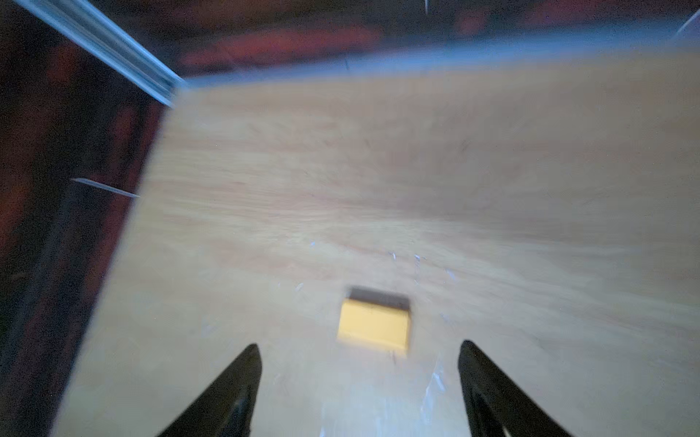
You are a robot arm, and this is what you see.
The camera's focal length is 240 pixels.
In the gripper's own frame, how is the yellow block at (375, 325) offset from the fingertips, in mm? 18 to the right, 93 down, 94 forward
